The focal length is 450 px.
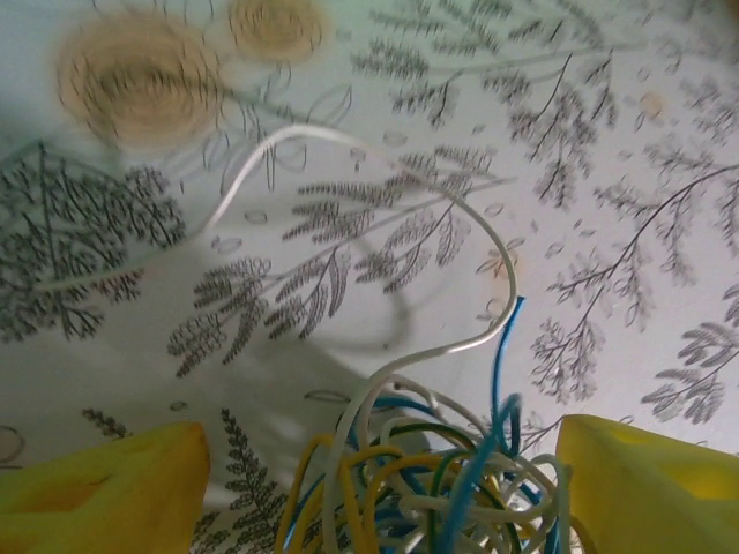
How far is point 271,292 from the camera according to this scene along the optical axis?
0.370 feet

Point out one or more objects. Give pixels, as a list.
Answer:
- cables (439,485)

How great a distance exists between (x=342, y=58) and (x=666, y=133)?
0.12m

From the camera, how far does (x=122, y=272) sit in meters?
0.10

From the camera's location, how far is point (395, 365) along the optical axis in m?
0.12

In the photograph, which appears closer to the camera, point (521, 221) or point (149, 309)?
point (149, 309)

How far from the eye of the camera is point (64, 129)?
0.354 feet

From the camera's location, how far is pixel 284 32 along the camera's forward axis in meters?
0.13

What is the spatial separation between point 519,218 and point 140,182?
10.7 centimetres

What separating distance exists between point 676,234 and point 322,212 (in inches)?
4.93

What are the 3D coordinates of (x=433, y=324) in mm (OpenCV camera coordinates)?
(16, 13, 123)

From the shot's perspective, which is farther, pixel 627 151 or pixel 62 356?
pixel 627 151

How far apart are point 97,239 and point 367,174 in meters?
0.07

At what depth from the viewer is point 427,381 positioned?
0.12 metres

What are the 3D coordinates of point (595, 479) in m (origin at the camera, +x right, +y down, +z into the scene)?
(0.038, 0.035, 0.077)

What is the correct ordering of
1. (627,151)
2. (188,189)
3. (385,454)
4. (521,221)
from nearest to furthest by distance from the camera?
(385,454) → (188,189) → (521,221) → (627,151)

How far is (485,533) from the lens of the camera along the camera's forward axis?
0.286 feet

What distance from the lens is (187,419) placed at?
0.10m
